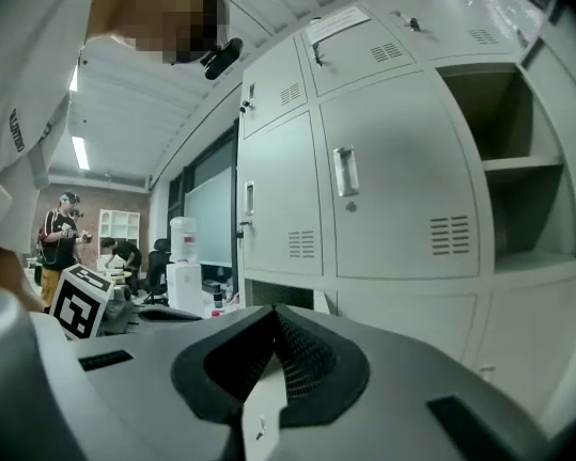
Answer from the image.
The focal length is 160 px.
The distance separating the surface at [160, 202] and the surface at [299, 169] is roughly 3.95 meters.
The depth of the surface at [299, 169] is 0.38 meters.
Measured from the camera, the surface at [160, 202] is 3.01 meters away.
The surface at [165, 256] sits 1.92 meters from the camera.
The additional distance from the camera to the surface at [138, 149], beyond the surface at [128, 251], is 0.40 meters.
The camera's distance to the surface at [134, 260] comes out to 1.80 meters.
